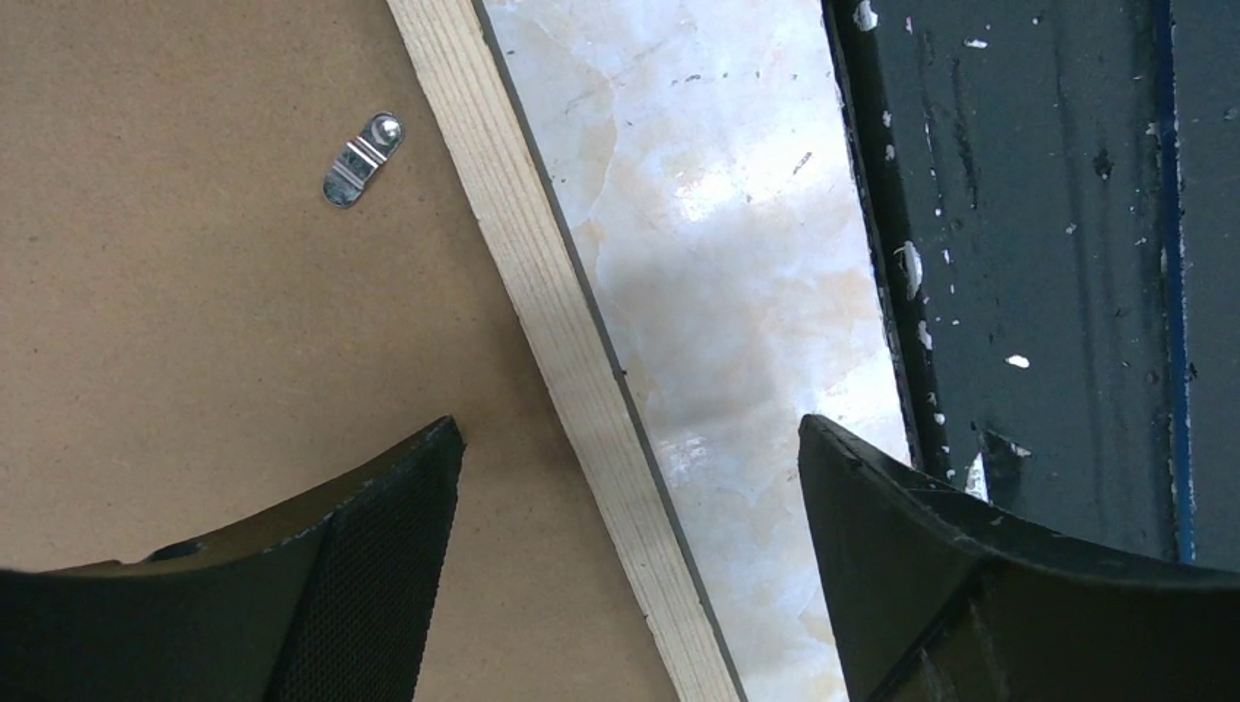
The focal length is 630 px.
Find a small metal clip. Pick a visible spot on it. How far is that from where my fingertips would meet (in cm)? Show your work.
Where the fingertips would meet: at (630, 433), depth ≈ 14.9 cm
Small metal clip: at (367, 149), depth ≈ 13.3 cm
Ahead = object depth - fingertip depth = 13.3 - 14.9 = -1.6 cm
Right of the fingertips ≈ -5.6 cm
Down from the fingertips ≈ -6.2 cm
Total distance = √(ahead² + right² + down²) = √((-1.6)² + (-5.6)² + (-6.2)²) = 8.5 cm
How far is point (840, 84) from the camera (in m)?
0.142
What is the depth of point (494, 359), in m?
0.151
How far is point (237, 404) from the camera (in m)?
0.152
